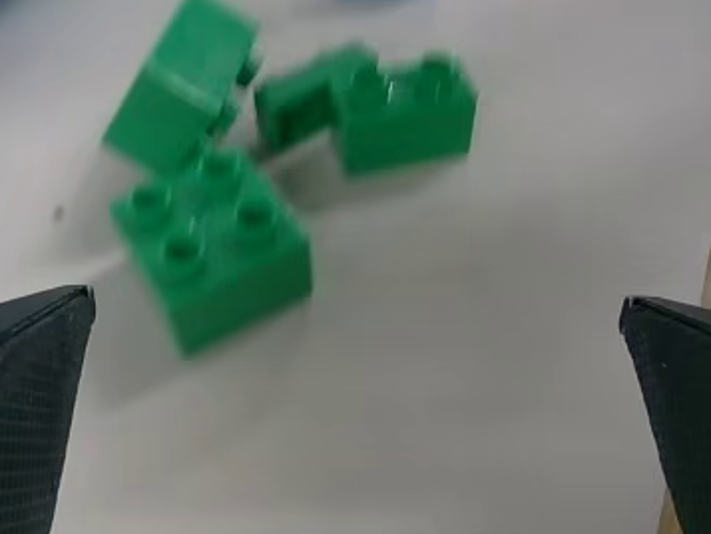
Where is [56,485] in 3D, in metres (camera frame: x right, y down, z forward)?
(-0.034, 0.025, 0.087)

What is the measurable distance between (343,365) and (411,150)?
0.058 meters

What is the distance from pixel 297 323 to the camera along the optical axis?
0.158 m

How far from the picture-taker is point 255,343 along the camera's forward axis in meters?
0.156

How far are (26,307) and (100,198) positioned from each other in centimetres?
10.2

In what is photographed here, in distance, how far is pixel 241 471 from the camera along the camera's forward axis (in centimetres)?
13.7

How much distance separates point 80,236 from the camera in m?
0.173

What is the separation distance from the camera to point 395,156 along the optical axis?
0.602ft

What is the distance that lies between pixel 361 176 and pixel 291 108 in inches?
0.92

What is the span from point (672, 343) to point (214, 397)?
0.085m

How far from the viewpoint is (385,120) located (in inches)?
6.98

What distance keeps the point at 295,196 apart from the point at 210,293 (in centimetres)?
4.3

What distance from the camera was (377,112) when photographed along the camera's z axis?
17.8cm

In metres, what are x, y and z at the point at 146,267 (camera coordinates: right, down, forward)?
(-0.041, 0.000, 0.150)

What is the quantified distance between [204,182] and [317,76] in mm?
44

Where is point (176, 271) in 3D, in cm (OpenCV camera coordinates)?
(-3.4, 0.1, 14.7)

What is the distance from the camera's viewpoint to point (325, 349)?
154 mm

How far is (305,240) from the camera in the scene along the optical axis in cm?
15.4
